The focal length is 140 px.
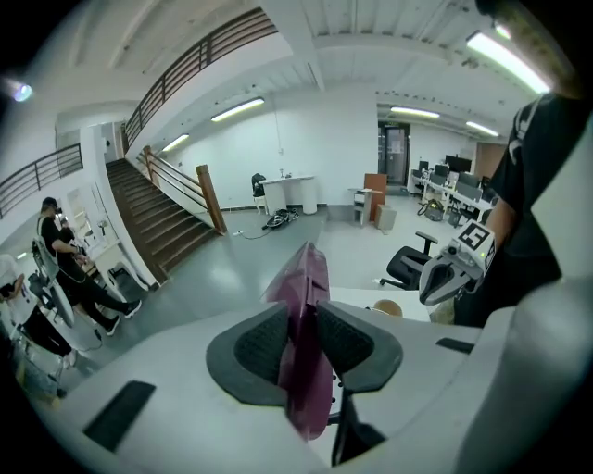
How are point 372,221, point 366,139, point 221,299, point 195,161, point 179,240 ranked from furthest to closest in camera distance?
point 195,161 → point 372,221 → point 366,139 → point 179,240 → point 221,299

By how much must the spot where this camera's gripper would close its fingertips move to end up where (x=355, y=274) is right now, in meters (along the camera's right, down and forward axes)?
(0.682, 0.446, 1.536)

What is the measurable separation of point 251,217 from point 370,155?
2.777 m

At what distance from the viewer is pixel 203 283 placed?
1.374 meters

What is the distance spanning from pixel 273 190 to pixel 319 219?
1.079 metres

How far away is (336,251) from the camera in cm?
208.6

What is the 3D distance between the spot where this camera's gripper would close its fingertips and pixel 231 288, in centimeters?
149.7

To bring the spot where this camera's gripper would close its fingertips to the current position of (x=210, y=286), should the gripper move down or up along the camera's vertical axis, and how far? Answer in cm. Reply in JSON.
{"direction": "down", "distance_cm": 52.4}

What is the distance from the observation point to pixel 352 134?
220.6 cm

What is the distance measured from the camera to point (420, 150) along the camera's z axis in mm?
3364

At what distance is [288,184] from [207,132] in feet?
8.601

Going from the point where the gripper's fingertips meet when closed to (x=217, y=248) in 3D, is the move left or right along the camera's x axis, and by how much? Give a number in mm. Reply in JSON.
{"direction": "left", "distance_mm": 1315}

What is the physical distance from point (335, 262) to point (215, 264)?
5.359ft

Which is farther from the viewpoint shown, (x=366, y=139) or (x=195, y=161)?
(x=195, y=161)

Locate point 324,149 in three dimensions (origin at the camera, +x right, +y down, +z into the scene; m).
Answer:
(0.481, -1.676, 2.470)

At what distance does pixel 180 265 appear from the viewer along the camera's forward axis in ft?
5.529

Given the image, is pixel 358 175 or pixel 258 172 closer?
pixel 358 175

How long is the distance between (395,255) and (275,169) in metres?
2.792

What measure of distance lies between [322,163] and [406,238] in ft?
6.975

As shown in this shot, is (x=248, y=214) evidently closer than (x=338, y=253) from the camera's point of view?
No

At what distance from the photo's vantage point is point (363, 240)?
2249 millimetres

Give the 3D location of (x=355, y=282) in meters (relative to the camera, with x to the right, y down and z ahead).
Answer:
(0.649, 0.569, 1.536)

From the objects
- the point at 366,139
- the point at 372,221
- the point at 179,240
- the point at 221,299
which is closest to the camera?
the point at 221,299

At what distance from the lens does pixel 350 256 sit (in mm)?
1942

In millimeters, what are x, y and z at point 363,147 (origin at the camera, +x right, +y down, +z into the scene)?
(1208, -1663, 2275)

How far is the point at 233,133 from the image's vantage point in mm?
2657

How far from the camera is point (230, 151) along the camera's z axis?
9.481ft
